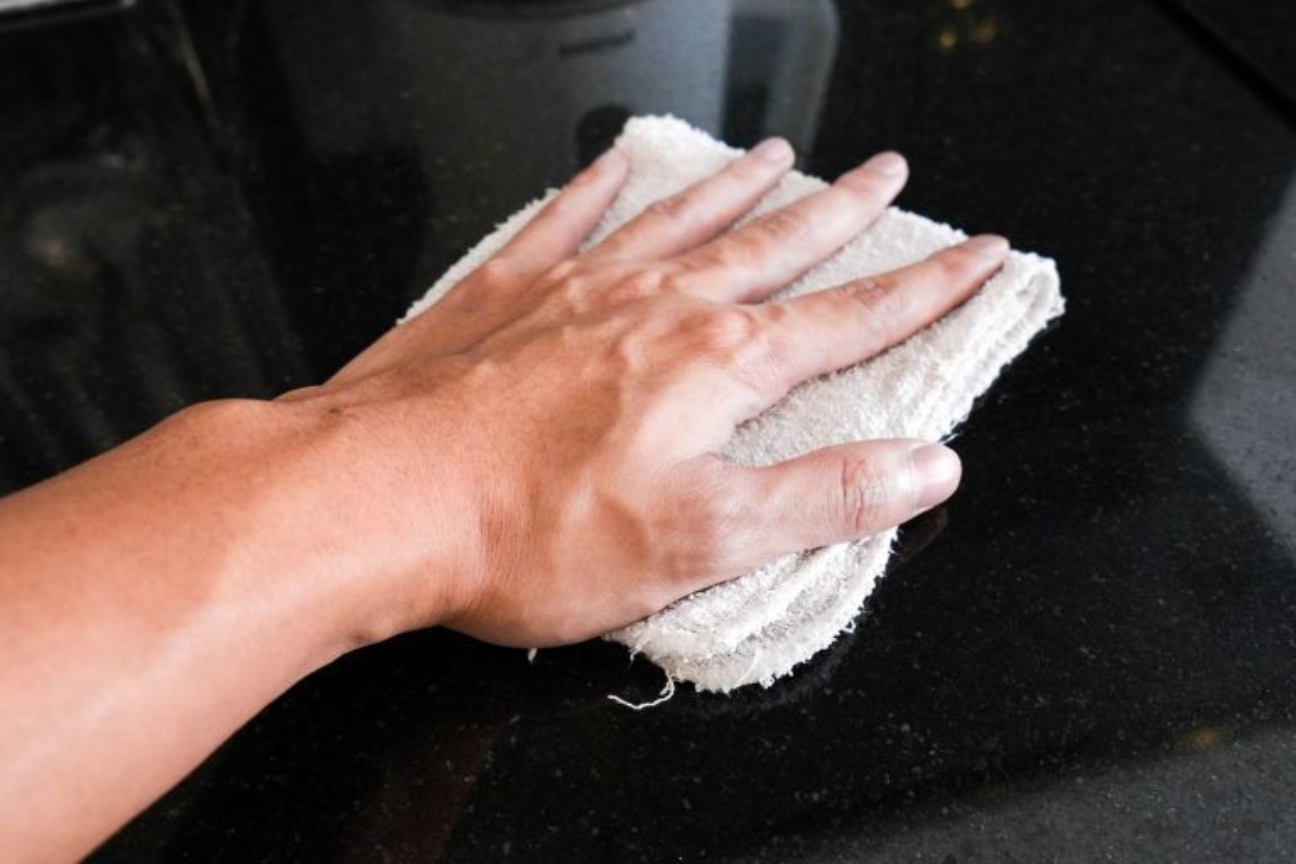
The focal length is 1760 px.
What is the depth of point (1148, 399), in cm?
49.8
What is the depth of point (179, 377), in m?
0.518
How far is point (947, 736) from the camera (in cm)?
42.0
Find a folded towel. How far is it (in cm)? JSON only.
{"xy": [812, 415], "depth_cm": 46.9}
